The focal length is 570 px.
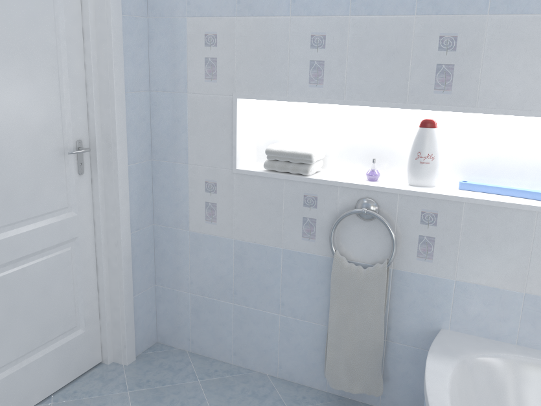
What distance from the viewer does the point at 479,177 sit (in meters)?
2.36

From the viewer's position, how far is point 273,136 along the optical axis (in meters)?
2.73

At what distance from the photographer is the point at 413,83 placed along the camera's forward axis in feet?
7.24

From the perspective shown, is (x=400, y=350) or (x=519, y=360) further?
(x=400, y=350)

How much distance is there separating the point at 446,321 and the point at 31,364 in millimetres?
1760

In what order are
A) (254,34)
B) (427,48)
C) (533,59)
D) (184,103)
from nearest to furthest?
(533,59) < (427,48) < (254,34) < (184,103)

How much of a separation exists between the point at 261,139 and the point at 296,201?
0.41 metres

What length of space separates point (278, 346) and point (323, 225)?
667 mm

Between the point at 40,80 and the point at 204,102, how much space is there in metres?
0.70

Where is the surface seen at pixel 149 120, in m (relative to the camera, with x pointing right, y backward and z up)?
(-0.59, -2.77, 0.40)

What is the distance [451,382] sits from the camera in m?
2.00

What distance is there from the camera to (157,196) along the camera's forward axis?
9.40 feet

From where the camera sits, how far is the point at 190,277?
2.89 m

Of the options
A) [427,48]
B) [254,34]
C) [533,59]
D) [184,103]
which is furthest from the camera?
[184,103]

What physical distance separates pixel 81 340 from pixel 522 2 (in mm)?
2319

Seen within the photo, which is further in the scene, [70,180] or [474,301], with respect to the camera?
[70,180]

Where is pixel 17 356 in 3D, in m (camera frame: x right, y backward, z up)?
(-1.06, -2.37, -0.64)

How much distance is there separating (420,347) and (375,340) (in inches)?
7.4

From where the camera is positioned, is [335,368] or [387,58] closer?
[387,58]

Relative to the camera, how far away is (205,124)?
265cm

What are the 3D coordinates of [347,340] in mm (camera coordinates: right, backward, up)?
(333, -2478, -594)

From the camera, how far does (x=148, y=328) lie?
2995 millimetres

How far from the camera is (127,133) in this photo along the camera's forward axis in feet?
8.65
